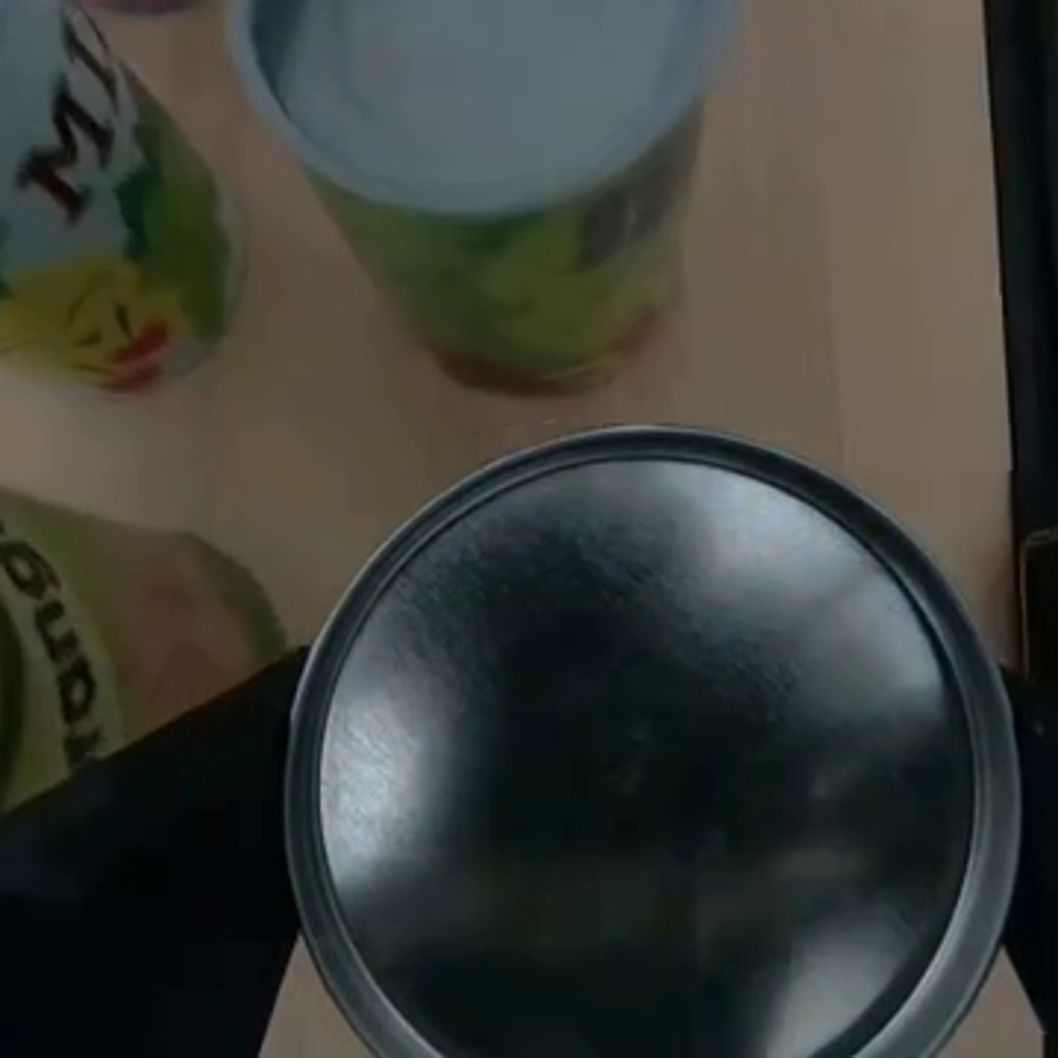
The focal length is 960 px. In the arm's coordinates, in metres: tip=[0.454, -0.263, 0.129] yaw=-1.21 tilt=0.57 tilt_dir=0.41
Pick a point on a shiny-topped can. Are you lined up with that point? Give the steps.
Shiny-topped can: at (650, 733)
Where the gripper would land: (649, 704)
Gap right in the picture ≈ -0.001 m
Gap up in the picture ≈ -0.004 m
Picture right, in the arm's axes = (cos(yaw), sin(yaw)) = (cos(-1.21), sin(-1.21)) = (0.353, -0.936)
Picture up, in the arm's axes = (-sin(yaw), cos(yaw)) = (0.936, 0.353)
Move = gap right · picture right + gap up · picture up = -0.001 · (0.353, -0.936) + (-0.004) · (0.936, 0.353) = (-0.004, 0.000) m
Goal = tip + move = (0.454, -0.263) + (-0.004, 0.000) = (0.450, -0.263) m
Length of the move = √((-0.004)² + 0.000²) = 0.004 m
Lined up (within 0.02 m)? 0.004 < 0.02, so yes
